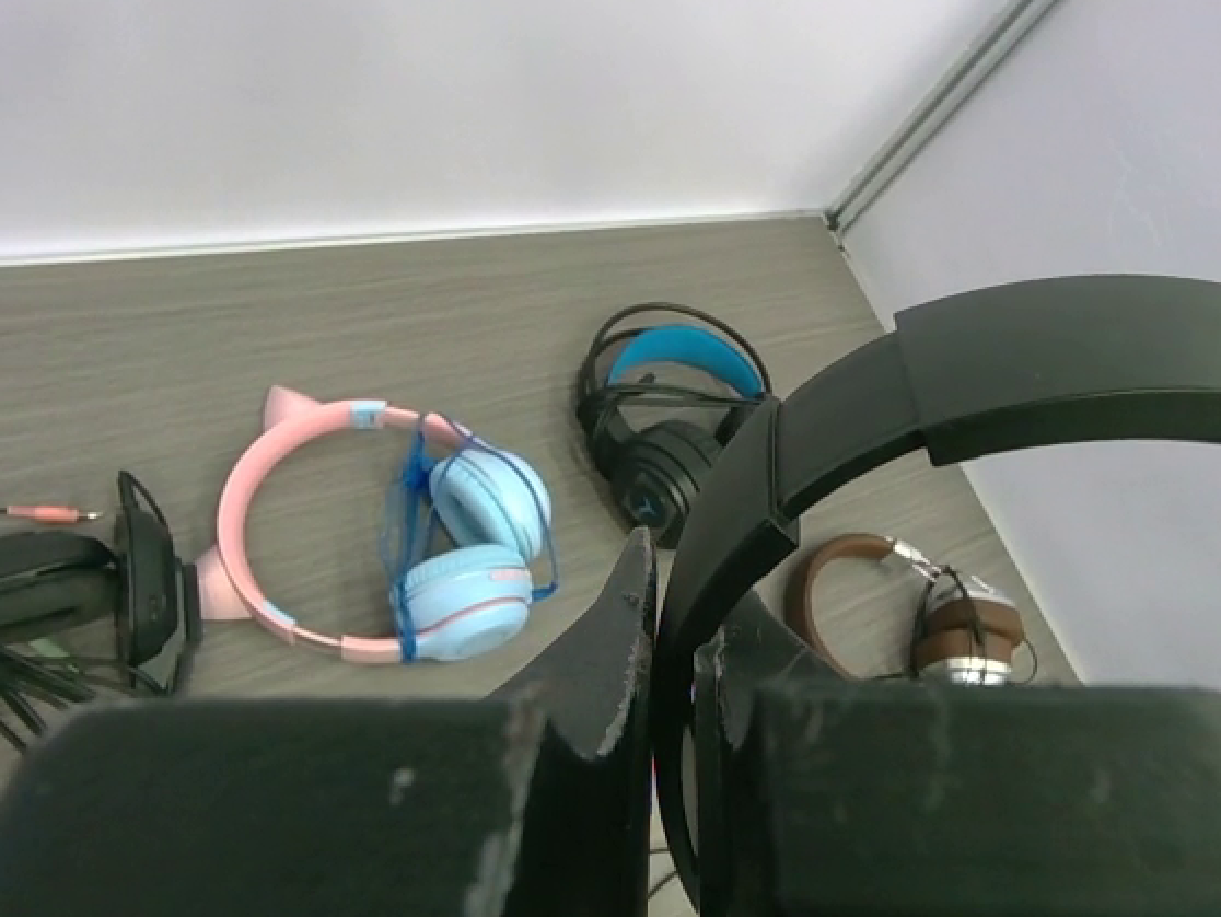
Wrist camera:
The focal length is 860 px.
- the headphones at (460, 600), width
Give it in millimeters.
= 229
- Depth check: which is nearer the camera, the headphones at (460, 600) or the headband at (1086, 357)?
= headband
